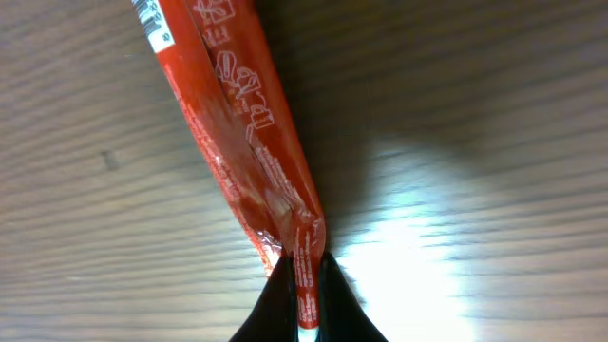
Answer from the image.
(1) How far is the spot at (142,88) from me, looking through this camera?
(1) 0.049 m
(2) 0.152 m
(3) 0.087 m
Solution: 3
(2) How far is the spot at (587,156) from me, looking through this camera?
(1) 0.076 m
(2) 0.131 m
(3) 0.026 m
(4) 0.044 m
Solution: 1
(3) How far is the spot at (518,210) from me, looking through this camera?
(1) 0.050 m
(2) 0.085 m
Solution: 2
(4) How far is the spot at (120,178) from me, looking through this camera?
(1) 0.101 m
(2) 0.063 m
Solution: 1
